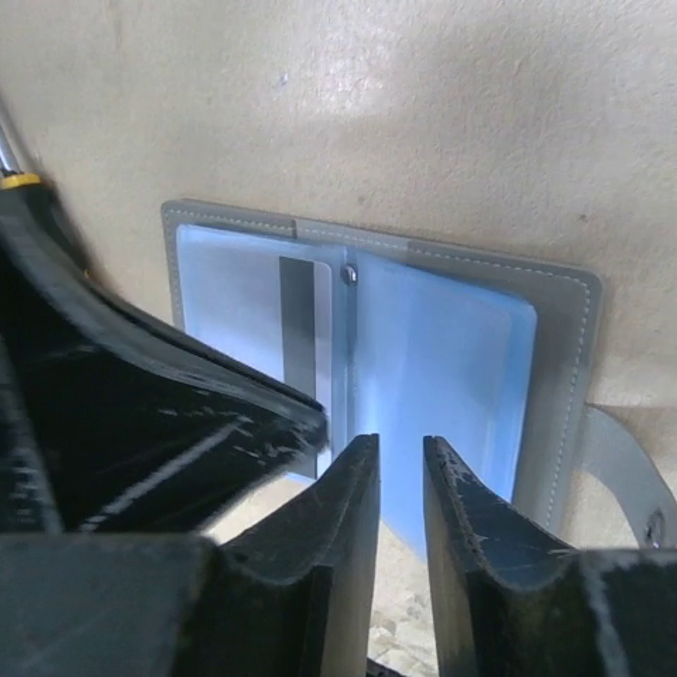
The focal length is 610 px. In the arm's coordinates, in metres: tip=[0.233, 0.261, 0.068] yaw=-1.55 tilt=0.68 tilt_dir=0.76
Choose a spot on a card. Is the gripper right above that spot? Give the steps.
Card: at (294, 303)
Going straight down, the gripper lands at: (473, 388)
Offset right in the image ≈ -0.068 m
Offset up in the image ≈ 0.017 m
Image right, in the arm's axes = (cos(yaw), sin(yaw)) = (cos(-1.55), sin(-1.55)) = (0.021, -1.000)
Image up, in the arm's axes = (-sin(yaw), cos(yaw)) = (1.000, 0.021)
Move = offset right × image right + offset up × image up = -0.068 × (0.021, -1.000) + 0.017 × (1.000, 0.021) = (0.016, 0.068) m
New position = tip + move = (0.233, 0.261) + (0.016, 0.068) = (0.249, 0.329) m
Distance to move = √(0.016² + 0.068²) = 0.070 m
Lined up (within 0.02 m)? 0.070 ≥ 0.02, so no
